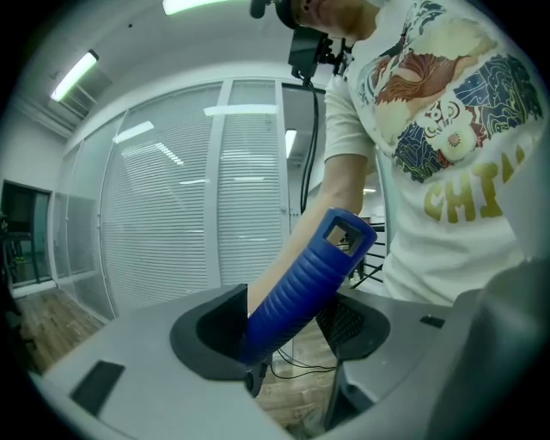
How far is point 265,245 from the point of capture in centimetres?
78.7

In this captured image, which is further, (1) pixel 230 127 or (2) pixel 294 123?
(2) pixel 294 123

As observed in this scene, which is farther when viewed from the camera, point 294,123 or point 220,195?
point 294,123

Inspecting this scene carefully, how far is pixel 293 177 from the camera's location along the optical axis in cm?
431.1

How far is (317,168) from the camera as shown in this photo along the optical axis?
3618mm

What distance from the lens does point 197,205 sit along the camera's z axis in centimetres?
73.6

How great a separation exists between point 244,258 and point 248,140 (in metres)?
0.79

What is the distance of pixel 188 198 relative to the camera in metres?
0.73

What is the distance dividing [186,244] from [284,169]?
2.596 ft

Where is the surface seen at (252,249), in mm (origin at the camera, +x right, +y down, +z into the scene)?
(-166, 175, 775)

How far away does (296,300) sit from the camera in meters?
0.06

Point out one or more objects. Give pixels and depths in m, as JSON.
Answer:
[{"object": "blue ribbed grip", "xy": [303, 289], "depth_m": 0.060}]

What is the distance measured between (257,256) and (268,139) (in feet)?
2.59

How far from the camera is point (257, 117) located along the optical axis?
0.81 meters

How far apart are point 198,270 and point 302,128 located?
362.2 centimetres

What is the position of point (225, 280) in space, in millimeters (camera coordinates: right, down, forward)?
(-338, 375, 741)

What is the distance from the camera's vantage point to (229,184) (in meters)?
0.77
